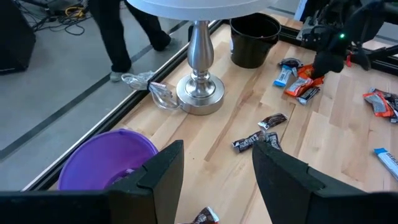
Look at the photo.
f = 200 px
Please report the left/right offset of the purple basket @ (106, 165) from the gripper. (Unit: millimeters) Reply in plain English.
That's 189 mm left.

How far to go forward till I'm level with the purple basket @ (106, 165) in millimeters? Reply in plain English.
226 mm from the fingertips.

